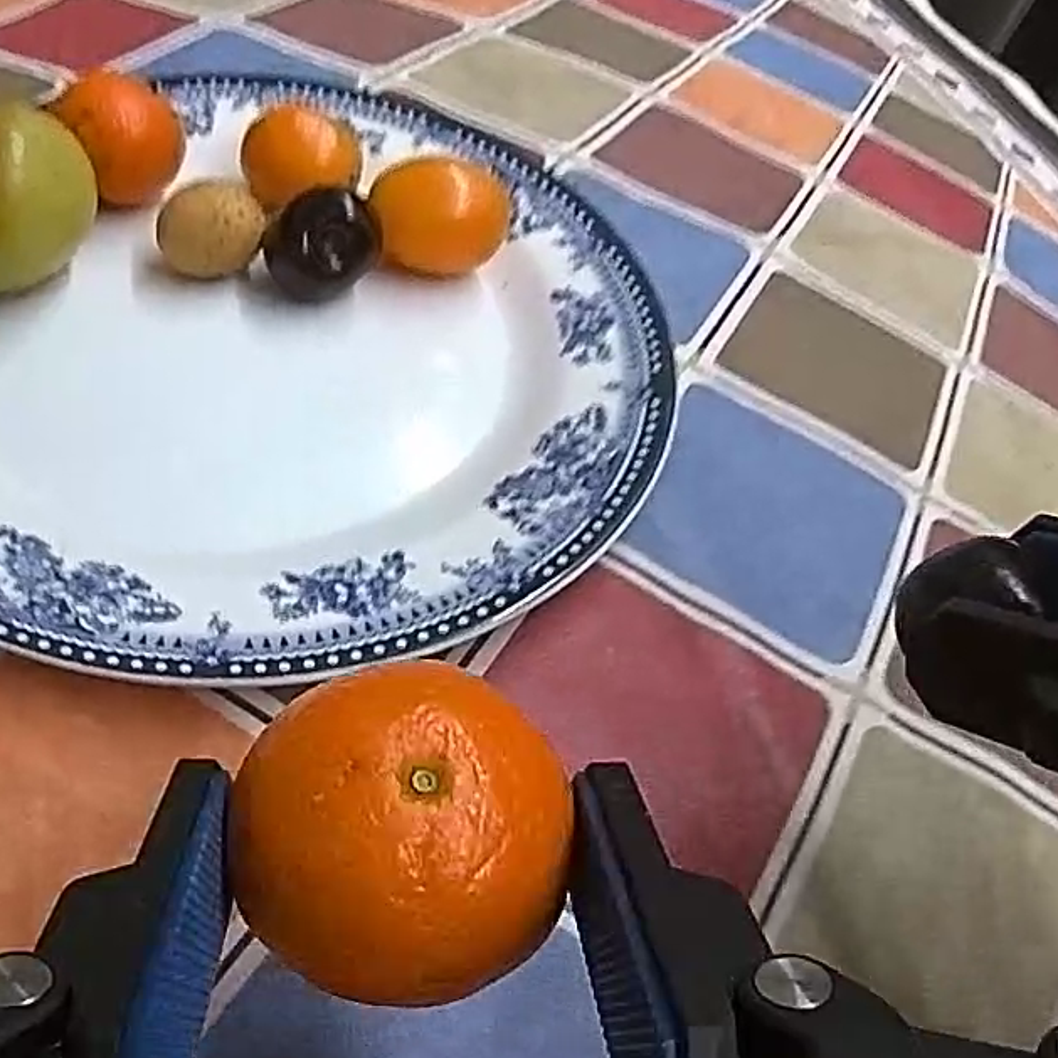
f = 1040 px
Q1. For a vector drawn from the green apple to the tan fruit @ (x=211, y=224) in image coordinates, does its horizontal component point left or right?
A1. right

Q2. After rotating the image 180 degrees, does the tan fruit @ (x=211, y=224) appear to the left of the green apple?
A2. yes

Q3. To centre the blue-rimmed plate @ (x=229, y=640), which direction would be counterproductive to pan, right or left?
A3. right

